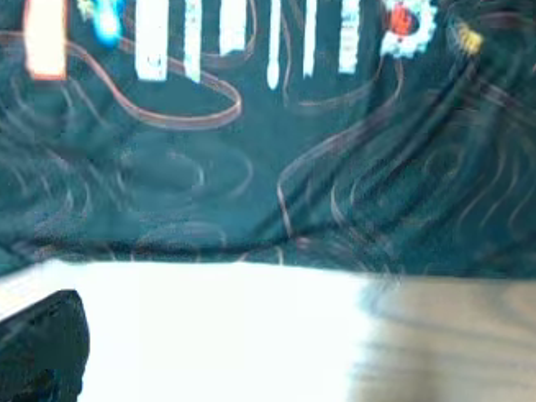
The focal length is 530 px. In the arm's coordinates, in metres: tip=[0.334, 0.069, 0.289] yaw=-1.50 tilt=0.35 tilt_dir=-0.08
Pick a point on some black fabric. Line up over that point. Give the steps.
Black fabric: pixel (423, 164)
Spot straight below the gripper: (322, 152)
Gap right in the picture ~ 0.076 m
Gap up in the picture ~ -0.009 m
Picture right, in the arm's axes = (cos(yaw), sin(yaw)) = (cos(-1.50), sin(-1.50)) = (0.071, -0.997)
Picture up, in the arm's axes = (-sin(yaw), cos(yaw)) = (0.997, 0.071)
Move = gap right * picture right + gap up * picture up = 0.076 * (0.071, -0.997) + (-0.009) * (0.997, 0.071) = (-0.004, -0.076) m
Target = tip + move = (0.334, 0.069) + (-0.004, -0.076) = (0.330, -0.007) m
Distance to move = sqrt((-0.004)**2 + (-0.076)**2) = 0.076 m
Lined up before the move (within 0.02 m)? 0.076 >= 0.02, so no
